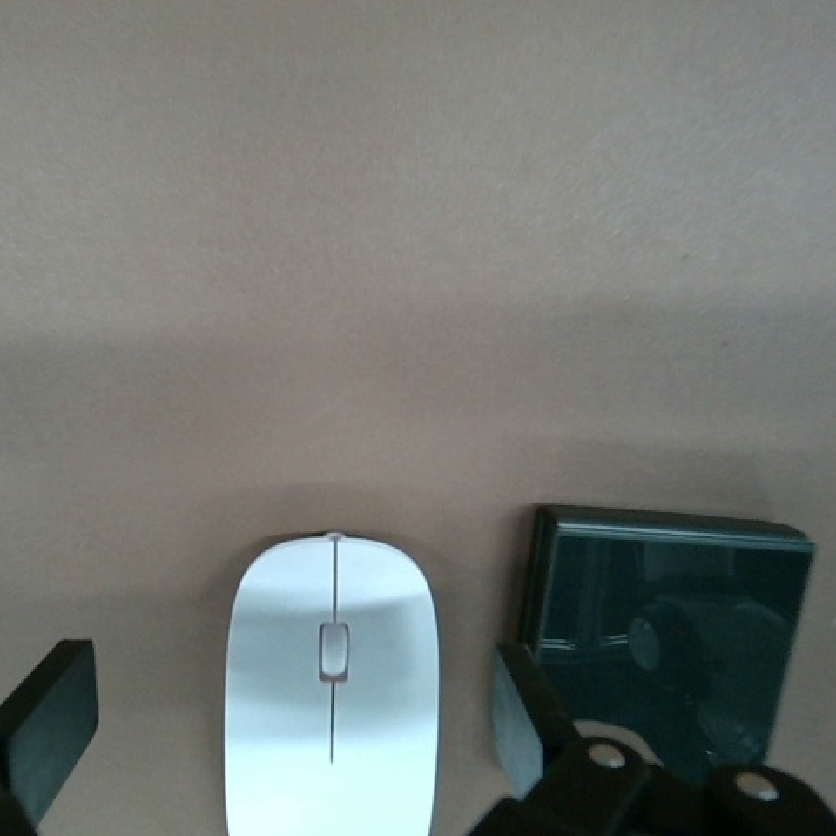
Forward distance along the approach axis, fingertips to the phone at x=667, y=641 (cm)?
about 1.6 cm

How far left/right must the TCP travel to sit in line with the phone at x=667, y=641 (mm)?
right by 99 mm

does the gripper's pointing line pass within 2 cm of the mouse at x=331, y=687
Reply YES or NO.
YES

